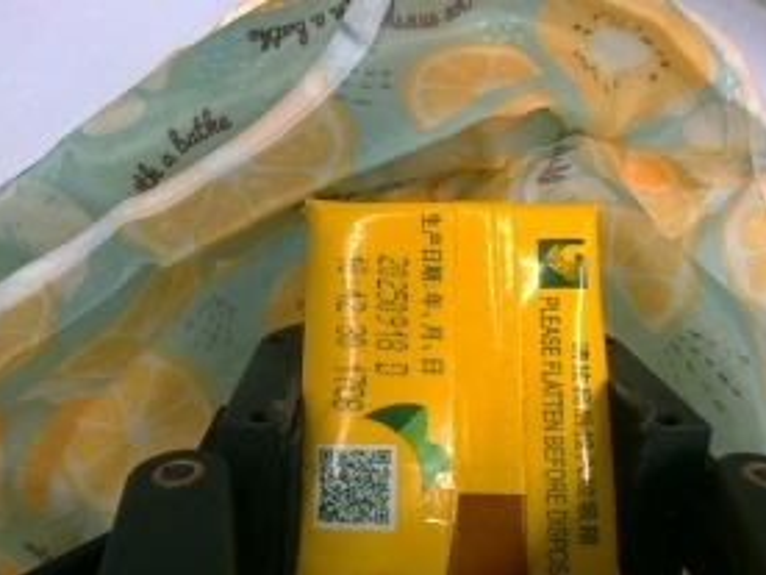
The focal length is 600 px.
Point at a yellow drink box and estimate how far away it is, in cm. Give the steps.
Location: (459, 573)
Edges: (306, 434), (609, 434)
Apparent size = 609 - 306 = 303 px
Real size: about 4.0 cm
Distance from the camera = focal length * real size / apparent size = 600 * 4.0 / 303 = 7.9 cm
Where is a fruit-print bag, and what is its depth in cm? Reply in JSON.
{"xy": [29, 362], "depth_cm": 12.4}
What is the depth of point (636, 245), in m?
0.130
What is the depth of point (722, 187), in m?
0.160
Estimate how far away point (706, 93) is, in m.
0.151
